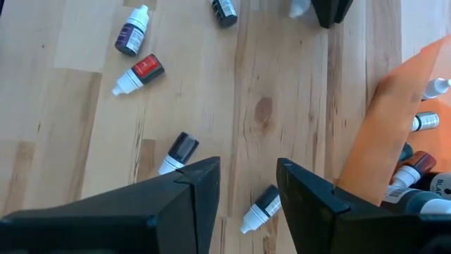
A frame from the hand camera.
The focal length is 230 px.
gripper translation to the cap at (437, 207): 11.4 centimetres to the right, 3.7 centimetres down and 1.6 centimetres forward
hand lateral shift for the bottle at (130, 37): 9.8 centimetres to the left
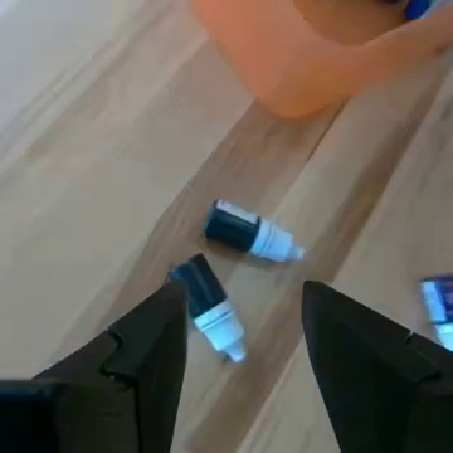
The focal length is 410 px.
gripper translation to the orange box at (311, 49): 3.3 centimetres to the right, 7.0 centimetres up and 10.6 centimetres forward
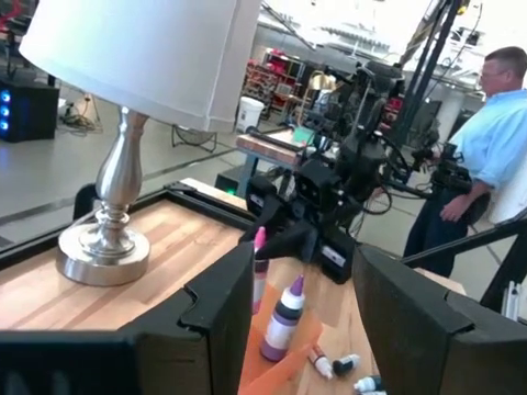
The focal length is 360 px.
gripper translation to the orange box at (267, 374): 2.3 centimetres to the left, 27.3 centimetres down and 21.9 centimetres forward
